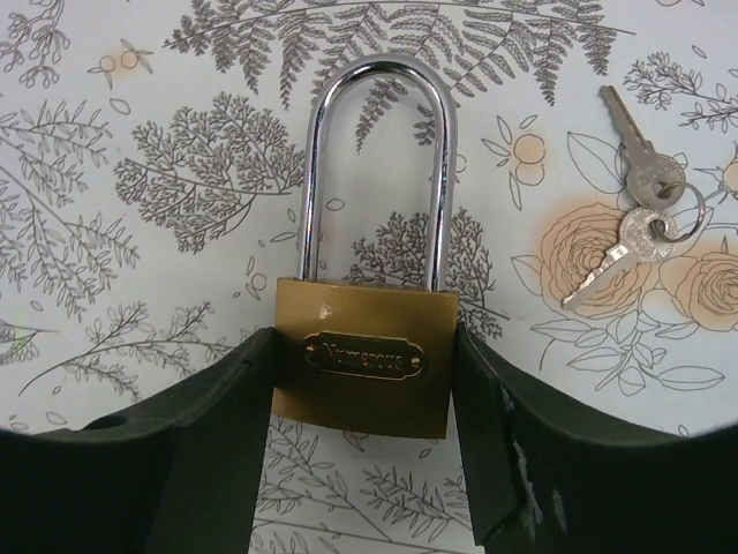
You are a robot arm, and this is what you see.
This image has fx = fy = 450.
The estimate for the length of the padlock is 12.1 centimeters.
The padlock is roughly 5.1 centimeters across.
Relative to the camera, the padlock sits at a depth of 13.6 centimeters.
